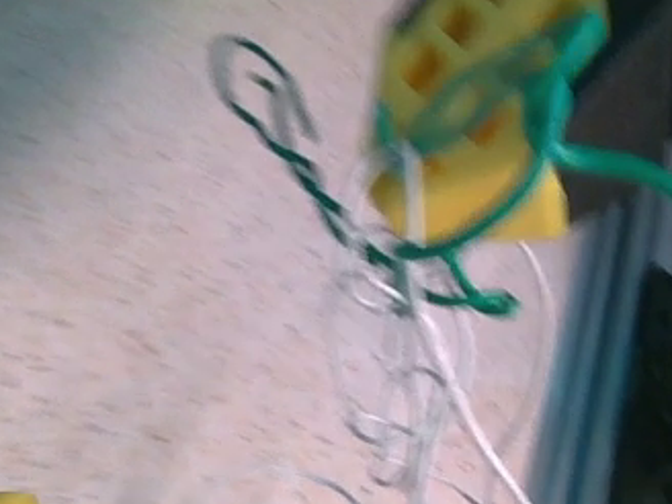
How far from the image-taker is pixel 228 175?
1.297 ft

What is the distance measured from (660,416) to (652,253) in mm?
148

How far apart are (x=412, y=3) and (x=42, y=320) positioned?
20.6 centimetres

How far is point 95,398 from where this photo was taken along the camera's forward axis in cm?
30.7

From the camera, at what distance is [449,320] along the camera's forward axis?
42.9 cm

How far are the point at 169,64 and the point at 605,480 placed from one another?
1.055 feet

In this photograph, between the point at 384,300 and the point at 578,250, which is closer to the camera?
the point at 384,300

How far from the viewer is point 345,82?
47.7 centimetres

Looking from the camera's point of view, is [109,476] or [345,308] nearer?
[109,476]

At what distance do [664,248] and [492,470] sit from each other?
0.886 feet

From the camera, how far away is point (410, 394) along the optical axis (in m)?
0.39

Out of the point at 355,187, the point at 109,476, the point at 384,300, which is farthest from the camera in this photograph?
the point at 355,187

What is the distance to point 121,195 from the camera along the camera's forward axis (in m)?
0.36

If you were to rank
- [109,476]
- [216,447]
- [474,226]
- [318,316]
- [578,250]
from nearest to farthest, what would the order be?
1. [474,226]
2. [109,476]
3. [216,447]
4. [318,316]
5. [578,250]

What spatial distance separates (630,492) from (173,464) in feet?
0.84

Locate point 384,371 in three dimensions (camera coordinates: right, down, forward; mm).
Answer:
(23, 58, 388)

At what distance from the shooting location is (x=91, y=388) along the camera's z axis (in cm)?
30.8

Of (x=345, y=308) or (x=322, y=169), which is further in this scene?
(x=322, y=169)

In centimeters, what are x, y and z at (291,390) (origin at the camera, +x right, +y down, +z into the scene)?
(-1.9, 6.1, 35.6)

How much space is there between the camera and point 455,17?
0.17 m

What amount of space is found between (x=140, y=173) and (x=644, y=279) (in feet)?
1.17

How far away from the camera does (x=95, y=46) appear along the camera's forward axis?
38.9cm

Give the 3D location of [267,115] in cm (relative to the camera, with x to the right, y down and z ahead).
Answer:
(-3.7, -7.3, 42.9)
